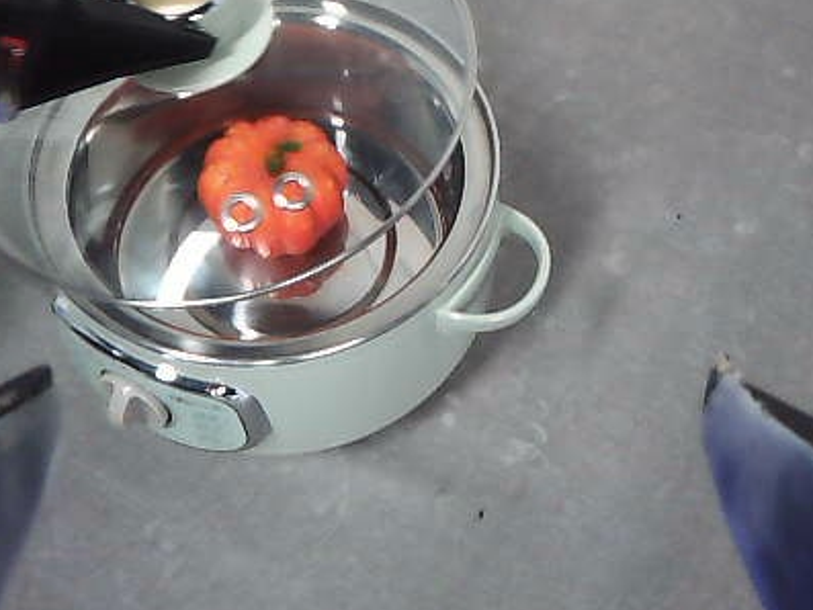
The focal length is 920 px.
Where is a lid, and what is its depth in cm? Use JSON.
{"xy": [334, 84], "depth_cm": 52.7}
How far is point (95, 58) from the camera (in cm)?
37.1
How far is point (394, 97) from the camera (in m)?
0.514
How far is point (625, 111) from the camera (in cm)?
65.4
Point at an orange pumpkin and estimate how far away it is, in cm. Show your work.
Position in the image: (271, 185)
Edge pixels: (233, 126), (314, 242)
Apparent size = √((314 - 233)² + (242 - 126)²) = 141 px
Actual size ≈ 7.7 cm
Distance = focal length · actual size / apparent size = 920 · 7.7 / 141 = 50.2 cm
